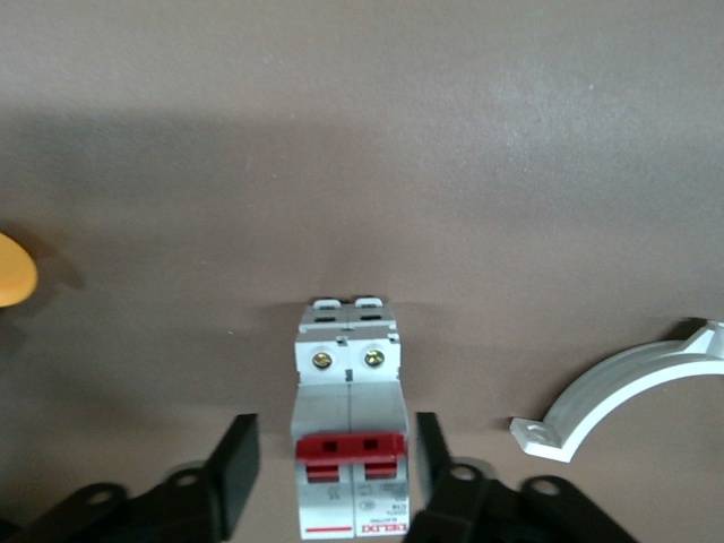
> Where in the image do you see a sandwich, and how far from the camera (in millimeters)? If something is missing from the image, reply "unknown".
unknown
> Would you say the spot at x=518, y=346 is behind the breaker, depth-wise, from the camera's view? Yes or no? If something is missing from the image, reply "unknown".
yes
